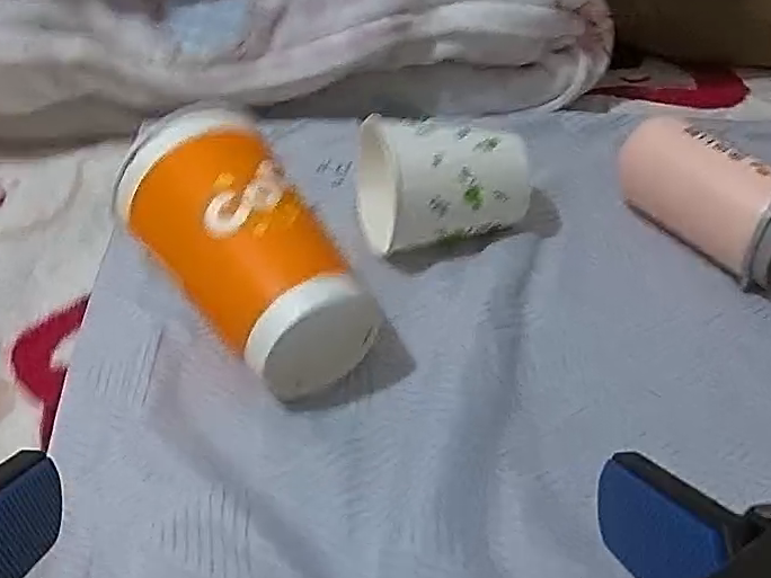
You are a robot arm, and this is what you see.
Would a person facing the camera see the orange cup at (206,195) to the right of the pink bottle at (738,211)? yes
To have a horizontal scan of the image reach the white paper cup at (432,179) before the orange cup at (206,195), should it begin at the left or right edge? right
Which direction, right or left, should a viewer glance to move from the white paper cup at (432,179) over to the pink bottle at (738,211) in this picture? right
